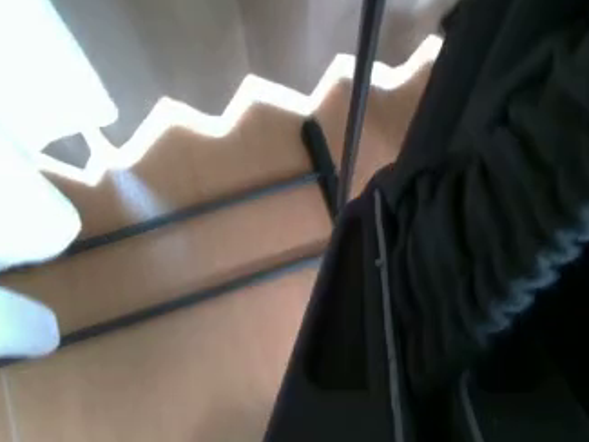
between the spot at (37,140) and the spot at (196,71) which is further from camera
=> The spot at (196,71).
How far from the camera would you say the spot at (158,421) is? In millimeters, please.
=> 1047 mm.
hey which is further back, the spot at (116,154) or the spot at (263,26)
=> The spot at (116,154).
